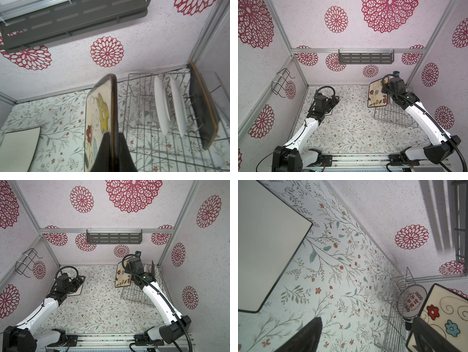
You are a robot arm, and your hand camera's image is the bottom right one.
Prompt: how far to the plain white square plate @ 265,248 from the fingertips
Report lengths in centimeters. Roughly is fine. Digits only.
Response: 25

